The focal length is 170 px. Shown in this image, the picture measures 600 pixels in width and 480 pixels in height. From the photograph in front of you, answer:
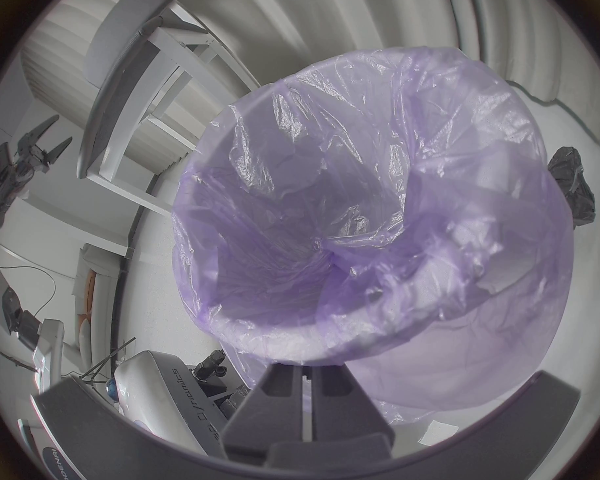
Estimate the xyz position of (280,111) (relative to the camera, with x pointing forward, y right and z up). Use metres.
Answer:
(0.147, -0.020, 0.129)

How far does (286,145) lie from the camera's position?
0.520ft

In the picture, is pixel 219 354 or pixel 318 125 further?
pixel 219 354

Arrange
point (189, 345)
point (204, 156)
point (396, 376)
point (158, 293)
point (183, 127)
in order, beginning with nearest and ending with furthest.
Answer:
point (204, 156)
point (396, 376)
point (189, 345)
point (158, 293)
point (183, 127)

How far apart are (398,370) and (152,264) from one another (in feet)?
4.47

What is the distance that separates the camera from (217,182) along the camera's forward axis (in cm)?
13.4

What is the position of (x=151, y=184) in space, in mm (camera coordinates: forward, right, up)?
(2009, -2234, 844)

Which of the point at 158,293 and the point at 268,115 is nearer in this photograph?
the point at 268,115

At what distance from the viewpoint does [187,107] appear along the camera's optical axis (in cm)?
68.7

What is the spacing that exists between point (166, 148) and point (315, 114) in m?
1.89

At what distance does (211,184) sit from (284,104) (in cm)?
10.7

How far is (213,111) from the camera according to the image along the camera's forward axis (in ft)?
2.50

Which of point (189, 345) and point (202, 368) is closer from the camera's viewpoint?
point (202, 368)

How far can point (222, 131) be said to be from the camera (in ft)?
0.45

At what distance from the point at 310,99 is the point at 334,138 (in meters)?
0.05

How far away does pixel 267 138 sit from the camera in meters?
0.15

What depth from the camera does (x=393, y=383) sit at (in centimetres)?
17.6

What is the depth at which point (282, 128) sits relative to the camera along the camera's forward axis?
0.15 m

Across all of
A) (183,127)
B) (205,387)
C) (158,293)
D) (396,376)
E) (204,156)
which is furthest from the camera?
(183,127)

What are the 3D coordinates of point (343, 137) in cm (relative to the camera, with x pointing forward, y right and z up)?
(15.9, 4.5, 10.8)

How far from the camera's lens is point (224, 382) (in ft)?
0.92

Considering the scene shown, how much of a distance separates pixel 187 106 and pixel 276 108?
100.2cm

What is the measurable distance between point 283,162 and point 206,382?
1.292 feet
